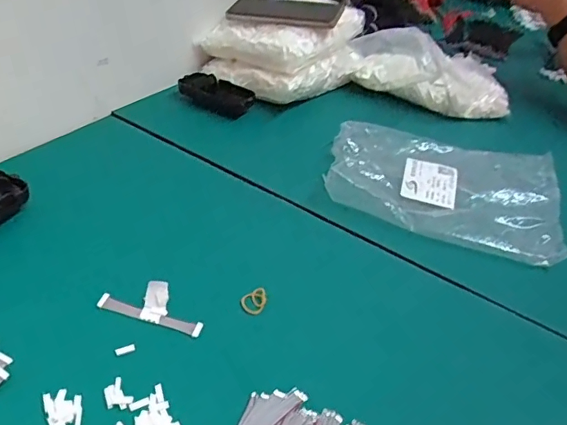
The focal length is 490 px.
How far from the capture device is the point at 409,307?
20.49 inches

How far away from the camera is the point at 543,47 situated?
2.982 ft

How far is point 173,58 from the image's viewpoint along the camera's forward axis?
0.694m

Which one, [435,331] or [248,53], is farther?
[248,53]

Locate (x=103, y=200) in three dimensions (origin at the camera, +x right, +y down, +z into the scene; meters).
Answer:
(-0.198, -0.013, 0.531)

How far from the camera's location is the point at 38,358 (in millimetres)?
350

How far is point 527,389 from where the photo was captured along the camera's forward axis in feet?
1.596

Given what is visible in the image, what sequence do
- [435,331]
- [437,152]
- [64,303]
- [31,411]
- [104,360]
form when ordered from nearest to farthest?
1. [31,411]
2. [104,360]
3. [64,303]
4. [435,331]
5. [437,152]

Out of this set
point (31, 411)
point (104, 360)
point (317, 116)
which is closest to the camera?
point (31, 411)

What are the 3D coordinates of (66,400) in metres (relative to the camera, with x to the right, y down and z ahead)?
(-0.150, 0.130, 0.332)

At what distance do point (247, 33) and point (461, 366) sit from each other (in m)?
0.521

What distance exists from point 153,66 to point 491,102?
501 millimetres

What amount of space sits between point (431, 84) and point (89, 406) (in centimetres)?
61.1

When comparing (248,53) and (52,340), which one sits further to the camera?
(248,53)

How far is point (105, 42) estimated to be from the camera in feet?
1.989

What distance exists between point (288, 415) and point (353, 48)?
2.034 ft

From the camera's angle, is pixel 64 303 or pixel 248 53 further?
pixel 248 53

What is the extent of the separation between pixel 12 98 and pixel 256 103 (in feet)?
1.052

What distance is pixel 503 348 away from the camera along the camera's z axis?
476mm

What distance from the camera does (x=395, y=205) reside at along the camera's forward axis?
0.523m

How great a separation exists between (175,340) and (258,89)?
0.419 m

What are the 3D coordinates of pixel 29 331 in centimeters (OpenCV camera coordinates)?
(-19.6, 9.2, 36.9)

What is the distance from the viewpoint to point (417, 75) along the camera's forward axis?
732mm
